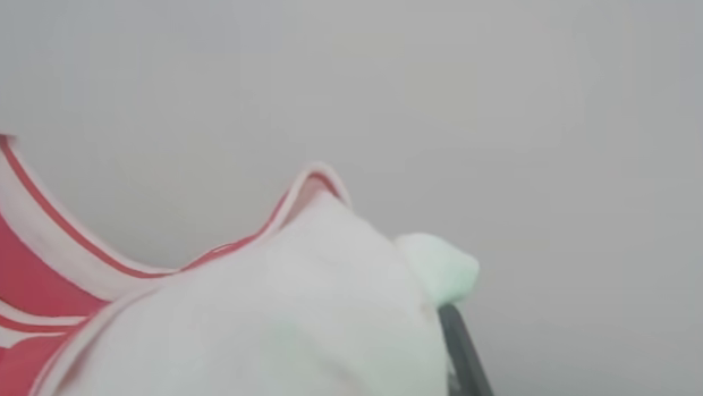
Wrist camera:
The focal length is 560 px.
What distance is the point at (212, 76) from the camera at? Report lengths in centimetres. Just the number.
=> 57.0
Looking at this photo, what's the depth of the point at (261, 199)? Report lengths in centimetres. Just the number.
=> 64.0
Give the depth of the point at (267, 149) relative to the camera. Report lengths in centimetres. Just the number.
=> 60.1
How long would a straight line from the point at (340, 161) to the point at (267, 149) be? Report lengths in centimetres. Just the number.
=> 8.3
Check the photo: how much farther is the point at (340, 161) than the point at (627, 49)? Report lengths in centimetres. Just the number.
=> 15.7
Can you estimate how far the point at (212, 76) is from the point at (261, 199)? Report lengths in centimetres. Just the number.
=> 14.3
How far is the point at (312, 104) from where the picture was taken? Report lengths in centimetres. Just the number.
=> 54.8
